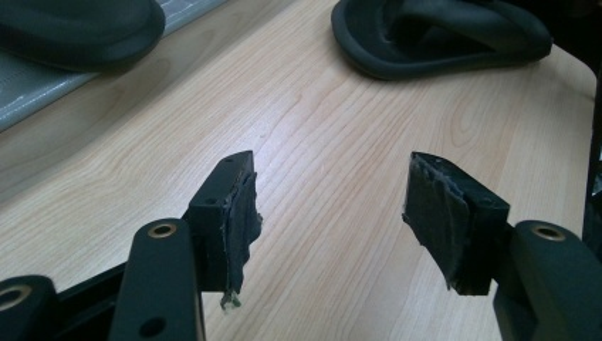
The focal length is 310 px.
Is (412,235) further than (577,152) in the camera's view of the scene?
No

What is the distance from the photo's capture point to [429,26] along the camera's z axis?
29.4 centimetres

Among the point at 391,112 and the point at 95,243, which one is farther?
the point at 391,112

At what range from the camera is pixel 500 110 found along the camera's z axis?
308mm

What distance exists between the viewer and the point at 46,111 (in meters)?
0.189

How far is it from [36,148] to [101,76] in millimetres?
64

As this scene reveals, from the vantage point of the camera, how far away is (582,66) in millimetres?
398

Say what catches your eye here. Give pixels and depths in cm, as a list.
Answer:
- slipper (442, 34): 30.9 cm

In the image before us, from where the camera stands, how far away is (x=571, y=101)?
0.351 meters

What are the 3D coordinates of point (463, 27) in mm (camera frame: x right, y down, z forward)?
(149, -131, 281)

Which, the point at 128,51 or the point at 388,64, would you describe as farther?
the point at 388,64

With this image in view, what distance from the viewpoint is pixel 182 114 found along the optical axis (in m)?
0.213

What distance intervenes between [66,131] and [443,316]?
261 millimetres

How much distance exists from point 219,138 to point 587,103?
422mm

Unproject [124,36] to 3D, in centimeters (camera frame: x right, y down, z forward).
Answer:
(-10.9, -8.2, 18.8)

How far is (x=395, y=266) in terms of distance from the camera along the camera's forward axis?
20.1 centimetres

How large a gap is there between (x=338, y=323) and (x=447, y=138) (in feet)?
0.601

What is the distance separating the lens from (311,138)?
0.231 metres
